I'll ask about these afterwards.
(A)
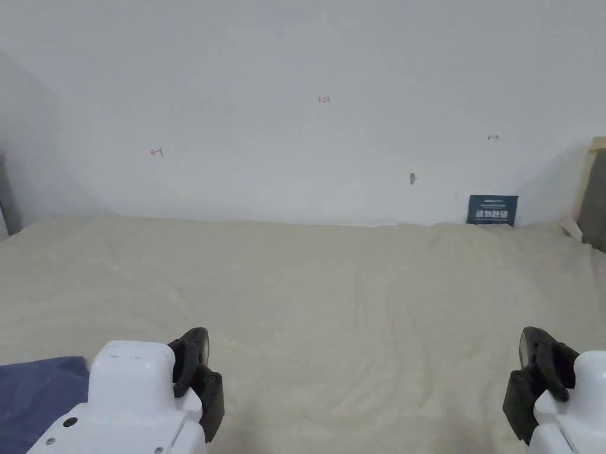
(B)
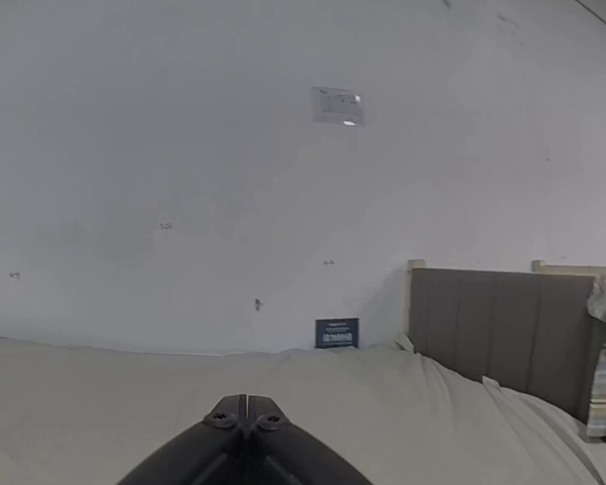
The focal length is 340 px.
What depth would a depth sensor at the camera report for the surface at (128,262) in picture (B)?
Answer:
112 cm
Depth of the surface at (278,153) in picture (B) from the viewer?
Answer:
127 cm
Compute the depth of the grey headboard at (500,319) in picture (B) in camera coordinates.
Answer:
78 cm
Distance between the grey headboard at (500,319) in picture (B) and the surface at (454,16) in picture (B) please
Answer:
162 cm
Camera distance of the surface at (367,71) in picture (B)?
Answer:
137 cm
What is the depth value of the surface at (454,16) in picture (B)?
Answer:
151 cm
